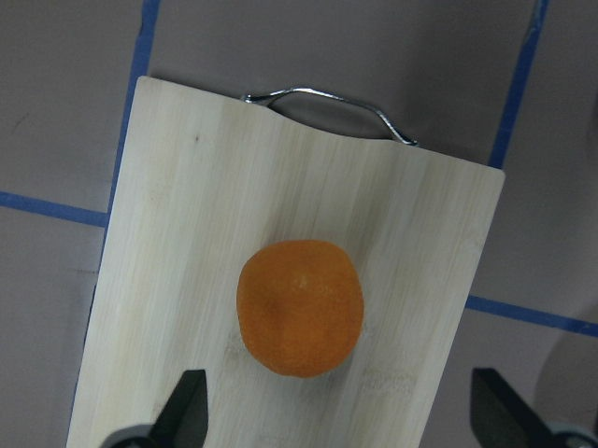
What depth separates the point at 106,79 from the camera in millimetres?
267

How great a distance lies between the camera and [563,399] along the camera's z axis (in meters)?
0.318

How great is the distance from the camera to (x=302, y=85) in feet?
0.892

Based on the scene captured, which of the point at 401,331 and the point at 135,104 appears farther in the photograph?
the point at 401,331

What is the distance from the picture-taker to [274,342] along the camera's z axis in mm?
226

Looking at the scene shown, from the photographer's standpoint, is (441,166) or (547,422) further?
(547,422)

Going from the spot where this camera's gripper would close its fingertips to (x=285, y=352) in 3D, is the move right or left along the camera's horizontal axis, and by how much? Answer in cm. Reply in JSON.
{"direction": "left", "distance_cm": 2.1}

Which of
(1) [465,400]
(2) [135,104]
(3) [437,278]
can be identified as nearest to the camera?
(2) [135,104]

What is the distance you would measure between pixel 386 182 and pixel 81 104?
19.8 cm

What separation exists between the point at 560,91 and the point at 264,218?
20.8cm

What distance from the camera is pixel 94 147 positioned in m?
0.274

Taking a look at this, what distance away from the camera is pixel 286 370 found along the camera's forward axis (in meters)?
0.233

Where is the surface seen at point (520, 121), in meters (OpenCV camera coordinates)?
(0.142, -0.066, 0.281)

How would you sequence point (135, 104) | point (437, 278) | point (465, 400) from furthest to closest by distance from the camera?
point (465, 400) > point (437, 278) > point (135, 104)

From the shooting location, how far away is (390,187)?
28.0 centimetres

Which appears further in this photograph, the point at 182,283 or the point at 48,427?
the point at 48,427

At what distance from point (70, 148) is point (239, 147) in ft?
0.353

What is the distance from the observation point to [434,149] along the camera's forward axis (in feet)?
0.924

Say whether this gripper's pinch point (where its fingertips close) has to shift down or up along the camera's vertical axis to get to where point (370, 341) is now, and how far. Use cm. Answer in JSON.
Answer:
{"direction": "down", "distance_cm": 2.3}

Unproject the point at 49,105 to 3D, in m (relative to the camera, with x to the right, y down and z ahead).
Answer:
(-0.158, -0.073, 0.269)

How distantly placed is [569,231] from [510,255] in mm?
44

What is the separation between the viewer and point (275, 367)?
23.4 cm

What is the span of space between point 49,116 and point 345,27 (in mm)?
193

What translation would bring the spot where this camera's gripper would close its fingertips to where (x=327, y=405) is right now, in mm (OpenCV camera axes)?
(5, 70, 143)

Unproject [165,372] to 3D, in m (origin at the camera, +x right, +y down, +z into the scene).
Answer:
(-0.093, 0.102, 0.294)

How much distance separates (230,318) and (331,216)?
96 mm

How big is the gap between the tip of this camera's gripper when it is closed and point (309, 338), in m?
0.063
